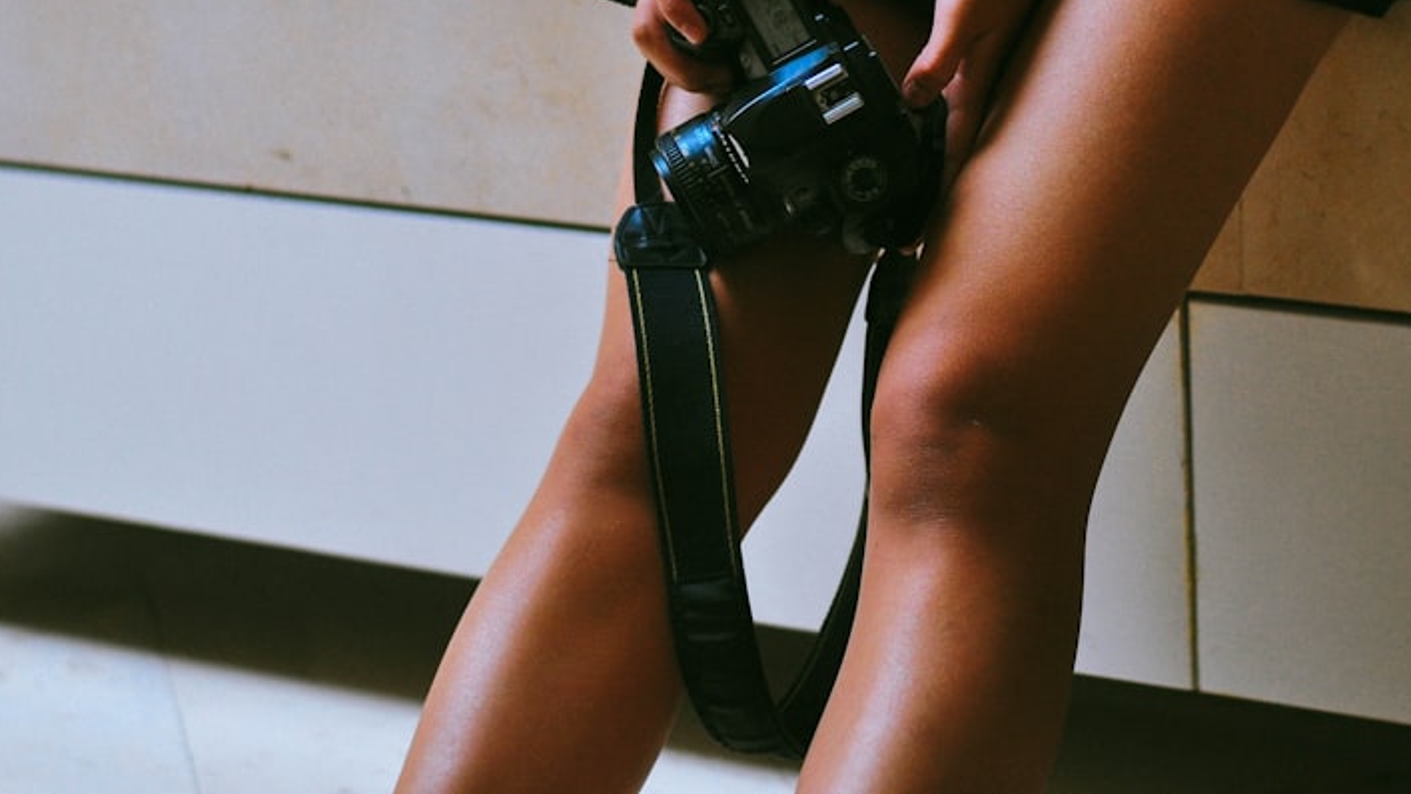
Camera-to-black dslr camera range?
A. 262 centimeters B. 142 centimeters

B

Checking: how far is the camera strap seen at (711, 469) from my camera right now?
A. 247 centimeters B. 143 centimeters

B

